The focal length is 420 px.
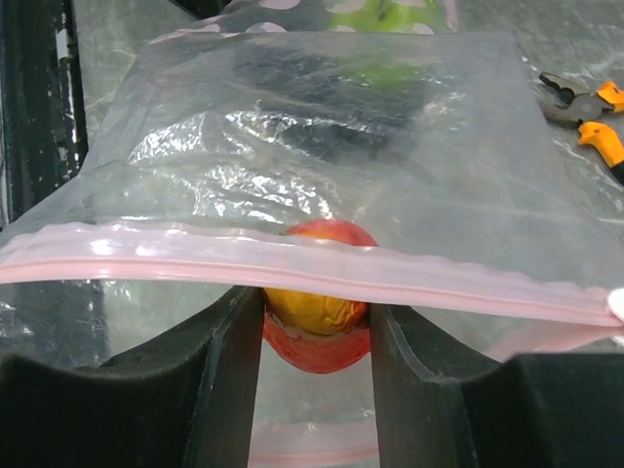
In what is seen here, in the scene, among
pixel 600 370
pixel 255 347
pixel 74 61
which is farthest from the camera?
pixel 74 61

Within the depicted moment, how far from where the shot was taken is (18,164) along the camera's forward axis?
36.3 cm

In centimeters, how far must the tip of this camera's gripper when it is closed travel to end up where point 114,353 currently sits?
23.7

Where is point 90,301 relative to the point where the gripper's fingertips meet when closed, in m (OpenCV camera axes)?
(-0.171, 0.034, 0.181)

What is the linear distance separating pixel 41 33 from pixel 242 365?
42.2 cm

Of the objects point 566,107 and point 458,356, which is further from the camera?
point 566,107

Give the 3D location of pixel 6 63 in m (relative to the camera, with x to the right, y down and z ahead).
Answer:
(-0.270, -0.151, 0.385)

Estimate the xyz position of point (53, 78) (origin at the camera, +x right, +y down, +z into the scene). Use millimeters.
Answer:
(-226, -136, 378)

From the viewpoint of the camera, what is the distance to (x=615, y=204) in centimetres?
29.0

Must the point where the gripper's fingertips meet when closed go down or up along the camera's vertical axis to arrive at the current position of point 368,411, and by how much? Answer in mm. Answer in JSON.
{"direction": "down", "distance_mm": 103}

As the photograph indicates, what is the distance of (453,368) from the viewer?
71 mm

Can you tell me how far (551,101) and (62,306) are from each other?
1.318 ft

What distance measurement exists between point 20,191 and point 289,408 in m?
0.280

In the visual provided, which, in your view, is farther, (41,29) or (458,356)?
(41,29)

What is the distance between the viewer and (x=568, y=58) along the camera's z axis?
1.040 feet

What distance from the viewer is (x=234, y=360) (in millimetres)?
95

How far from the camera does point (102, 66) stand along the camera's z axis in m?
0.374

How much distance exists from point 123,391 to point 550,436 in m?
0.042

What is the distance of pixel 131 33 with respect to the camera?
1.238 ft

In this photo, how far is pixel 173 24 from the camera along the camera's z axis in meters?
0.372

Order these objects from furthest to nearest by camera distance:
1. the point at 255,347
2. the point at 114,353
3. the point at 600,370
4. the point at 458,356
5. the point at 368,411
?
the point at 114,353
the point at 368,411
the point at 255,347
the point at 458,356
the point at 600,370

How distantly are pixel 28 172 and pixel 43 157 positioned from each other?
0.017 metres

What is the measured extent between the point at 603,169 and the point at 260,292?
0.953 feet

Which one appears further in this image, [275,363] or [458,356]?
[275,363]

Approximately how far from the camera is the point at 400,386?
7.0 centimetres

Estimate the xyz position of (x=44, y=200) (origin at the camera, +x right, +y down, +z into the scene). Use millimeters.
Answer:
(-211, -27, 343)

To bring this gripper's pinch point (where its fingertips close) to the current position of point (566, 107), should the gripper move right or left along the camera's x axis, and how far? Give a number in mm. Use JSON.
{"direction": "right", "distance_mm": 186}
